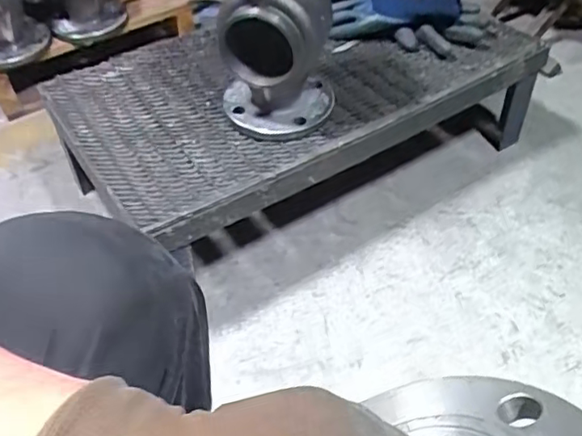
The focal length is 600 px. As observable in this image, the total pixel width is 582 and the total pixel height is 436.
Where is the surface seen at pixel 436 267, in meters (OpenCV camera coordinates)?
(0.222, 0.076, 0.911)

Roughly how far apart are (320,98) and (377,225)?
240 mm

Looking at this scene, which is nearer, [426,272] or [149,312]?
[149,312]

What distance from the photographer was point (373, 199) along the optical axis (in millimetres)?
1002

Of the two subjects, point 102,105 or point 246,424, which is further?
point 102,105

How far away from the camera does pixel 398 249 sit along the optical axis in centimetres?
94.3

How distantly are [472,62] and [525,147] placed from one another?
0.758ft

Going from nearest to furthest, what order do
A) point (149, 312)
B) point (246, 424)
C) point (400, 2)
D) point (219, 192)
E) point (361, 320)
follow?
point (246, 424) < point (149, 312) < point (219, 192) < point (361, 320) < point (400, 2)

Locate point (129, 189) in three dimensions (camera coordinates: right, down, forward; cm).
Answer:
(-21.3, -3.8, 78.9)

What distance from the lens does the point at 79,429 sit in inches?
7.89

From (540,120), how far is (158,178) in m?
0.743

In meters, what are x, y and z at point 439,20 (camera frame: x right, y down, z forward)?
(0.228, -0.304, 0.921)

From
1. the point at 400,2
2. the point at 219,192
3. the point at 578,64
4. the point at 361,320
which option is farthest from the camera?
the point at 578,64

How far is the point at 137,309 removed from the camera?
32.3 centimetres

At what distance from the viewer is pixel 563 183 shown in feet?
3.339

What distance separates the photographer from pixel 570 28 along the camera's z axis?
1.316 m

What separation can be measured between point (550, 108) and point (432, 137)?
0.272m

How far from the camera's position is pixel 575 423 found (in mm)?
259

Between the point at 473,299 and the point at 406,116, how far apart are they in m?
0.282

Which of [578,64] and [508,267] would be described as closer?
[508,267]

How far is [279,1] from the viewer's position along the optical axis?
690 millimetres

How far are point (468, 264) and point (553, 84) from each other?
51.2cm

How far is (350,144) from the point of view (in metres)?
0.824
